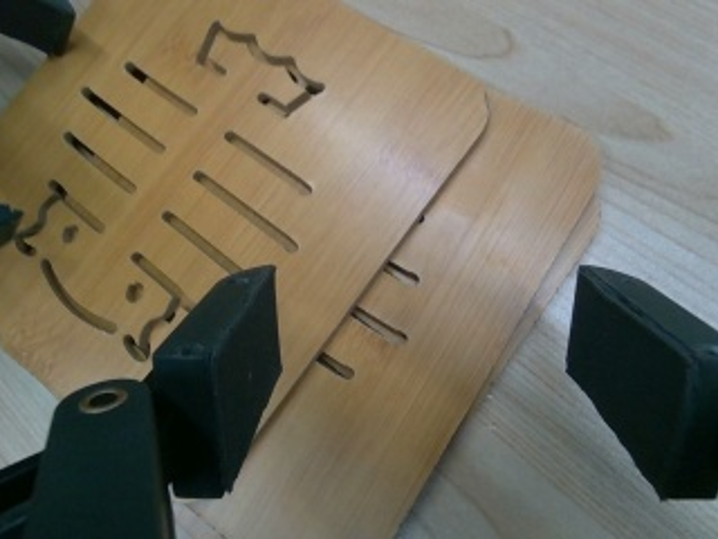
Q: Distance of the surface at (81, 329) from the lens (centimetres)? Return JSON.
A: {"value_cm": 14.8}
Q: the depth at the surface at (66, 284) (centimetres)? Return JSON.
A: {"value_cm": 15.2}
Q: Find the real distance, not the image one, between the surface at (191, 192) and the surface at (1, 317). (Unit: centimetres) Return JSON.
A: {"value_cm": 7.2}
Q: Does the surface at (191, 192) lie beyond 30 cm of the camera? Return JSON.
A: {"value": false}
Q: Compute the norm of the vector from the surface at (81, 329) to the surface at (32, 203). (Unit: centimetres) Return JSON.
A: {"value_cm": 4.7}
